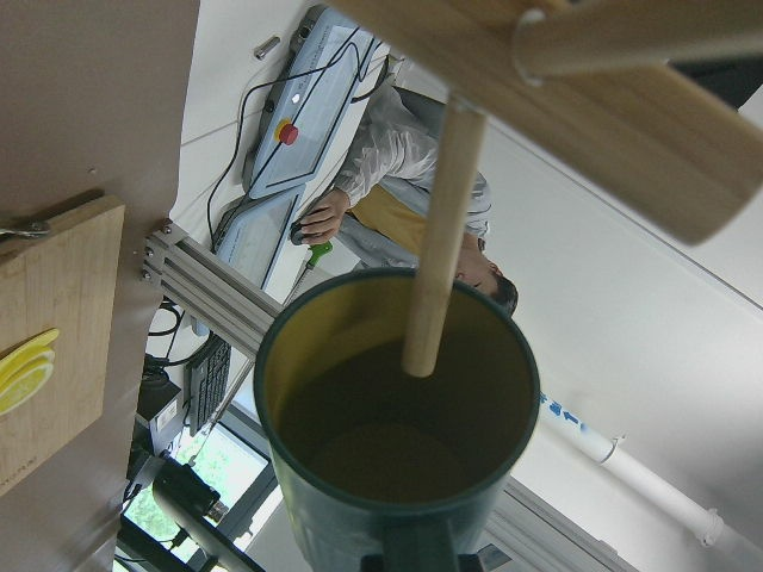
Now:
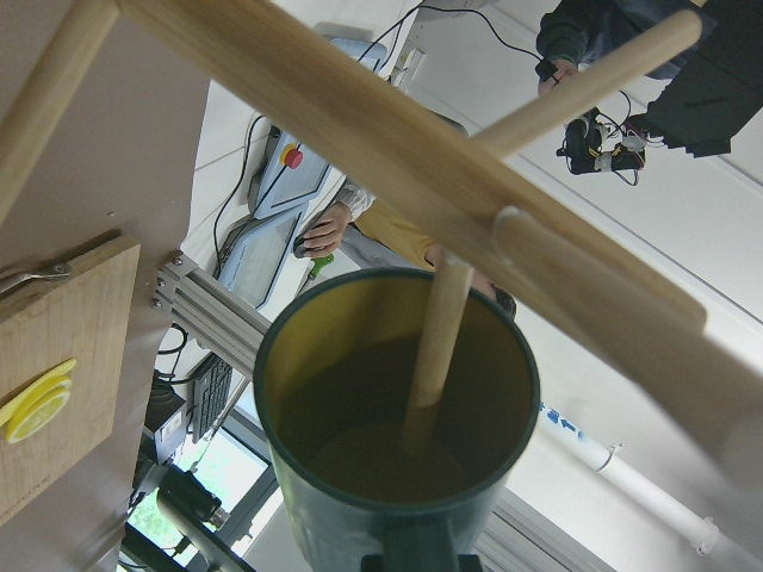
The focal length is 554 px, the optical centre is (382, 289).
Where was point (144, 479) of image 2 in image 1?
[140, 471]
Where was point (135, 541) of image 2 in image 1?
[131, 534]
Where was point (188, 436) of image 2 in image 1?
[186, 429]
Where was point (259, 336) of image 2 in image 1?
[252, 306]
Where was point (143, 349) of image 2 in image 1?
[132, 326]
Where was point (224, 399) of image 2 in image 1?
[222, 392]
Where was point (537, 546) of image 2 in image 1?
[545, 522]
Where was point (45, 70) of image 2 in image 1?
out of view
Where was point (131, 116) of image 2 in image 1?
[111, 59]
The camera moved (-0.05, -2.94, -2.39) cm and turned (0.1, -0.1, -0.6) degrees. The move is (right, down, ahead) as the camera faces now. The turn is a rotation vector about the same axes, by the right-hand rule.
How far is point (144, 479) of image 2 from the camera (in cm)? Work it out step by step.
In image 1: (140, 471)
Lens distortion: small
Corrected for the turn = (140, 471) rotated by (-0.1, 0.1, 0.6) degrees = (139, 469)
Disparity in y = 469 − 479 = -10 px
Pixels from centre = 469 − 289 = 180 px
Depth = (focal length × move down − pixels from centre × move ahead) ÷ disparity = (554 × (-2.94) − 180 × (-2.39)) ÷ (-10) = (-1628.76 − (-430.2)) ÷ (-10) = -1198.56 ÷ (-10) = 119.9 cm
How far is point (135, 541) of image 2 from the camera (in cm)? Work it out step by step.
In image 1: (131, 534)
Lens distortion: small
Corrected for the turn = (131, 534) rotated by (-0.1, 0.1, 0.6) degrees = (129, 532)
Disparity in y = 532 − 541 = -9 px, too small to triangulate
Depth by eye ≈ 119.5 cm
